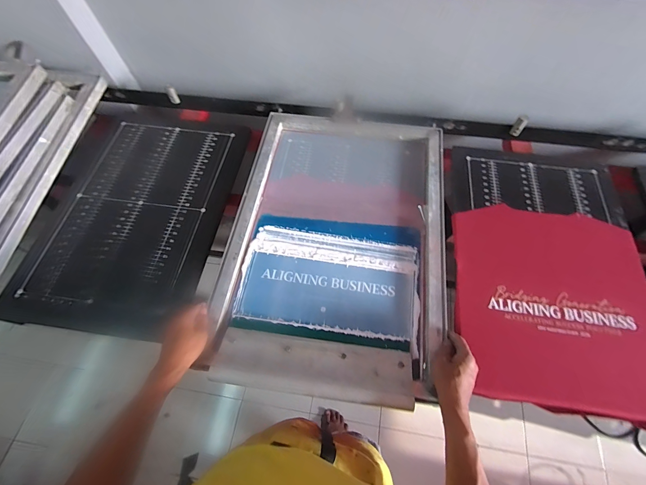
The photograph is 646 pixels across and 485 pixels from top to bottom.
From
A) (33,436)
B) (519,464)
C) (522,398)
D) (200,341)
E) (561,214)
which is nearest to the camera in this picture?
(200,341)

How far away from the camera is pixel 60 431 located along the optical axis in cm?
124.3

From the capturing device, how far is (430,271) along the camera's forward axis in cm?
59.8

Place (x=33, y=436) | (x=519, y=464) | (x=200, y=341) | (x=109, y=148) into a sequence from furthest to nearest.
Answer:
1. (x=33, y=436)
2. (x=519, y=464)
3. (x=109, y=148)
4. (x=200, y=341)

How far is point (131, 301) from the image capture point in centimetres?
62.9

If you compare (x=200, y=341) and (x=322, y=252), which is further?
(x=322, y=252)

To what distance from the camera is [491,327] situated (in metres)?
0.584

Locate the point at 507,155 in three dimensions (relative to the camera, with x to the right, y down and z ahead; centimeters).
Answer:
(49.1, -23.1, 77.3)

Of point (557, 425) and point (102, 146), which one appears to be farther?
point (557, 425)

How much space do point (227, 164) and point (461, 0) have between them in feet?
2.206

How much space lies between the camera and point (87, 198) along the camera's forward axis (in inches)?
29.02

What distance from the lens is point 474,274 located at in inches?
24.32

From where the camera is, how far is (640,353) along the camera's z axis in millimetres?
509

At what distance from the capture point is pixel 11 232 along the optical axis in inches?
26.09

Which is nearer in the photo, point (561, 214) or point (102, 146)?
point (561, 214)

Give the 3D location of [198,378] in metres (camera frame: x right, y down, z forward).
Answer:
(-0.533, 0.581, 1.266)

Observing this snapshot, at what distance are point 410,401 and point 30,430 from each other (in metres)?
1.615

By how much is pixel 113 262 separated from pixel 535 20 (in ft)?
3.589

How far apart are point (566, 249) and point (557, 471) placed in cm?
101.8

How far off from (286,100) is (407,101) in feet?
1.265

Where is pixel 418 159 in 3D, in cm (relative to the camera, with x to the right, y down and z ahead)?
(24.3, -21.1, 74.5)

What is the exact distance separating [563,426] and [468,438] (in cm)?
115.9

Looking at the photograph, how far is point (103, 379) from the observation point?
1.368 meters
